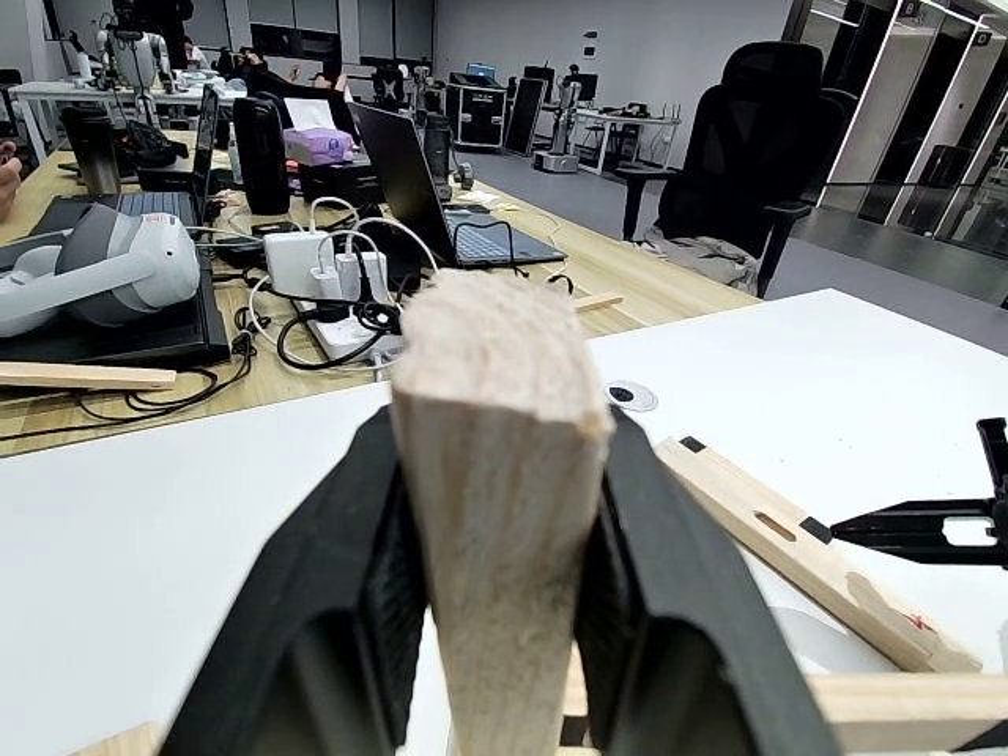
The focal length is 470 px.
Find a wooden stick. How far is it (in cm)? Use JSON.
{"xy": [501, 424], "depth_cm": 5.6}
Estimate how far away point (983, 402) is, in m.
0.594
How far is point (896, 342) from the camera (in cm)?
72.8
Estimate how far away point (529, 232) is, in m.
1.069
